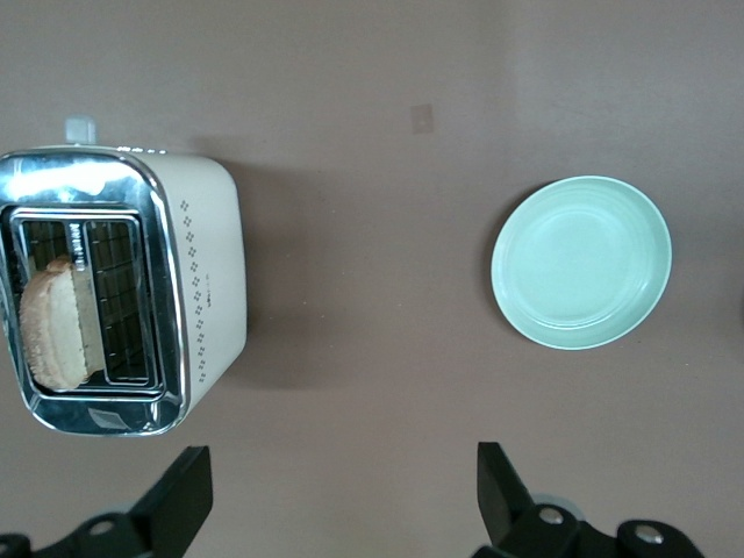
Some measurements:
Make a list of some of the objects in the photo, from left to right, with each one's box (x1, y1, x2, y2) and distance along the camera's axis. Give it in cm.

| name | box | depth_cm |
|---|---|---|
| white chrome toaster | [0, 145, 246, 436] | 35.3 |
| bread slice | [20, 257, 101, 391] | 33.5 |
| mint green plate | [492, 176, 672, 350] | 51.7 |

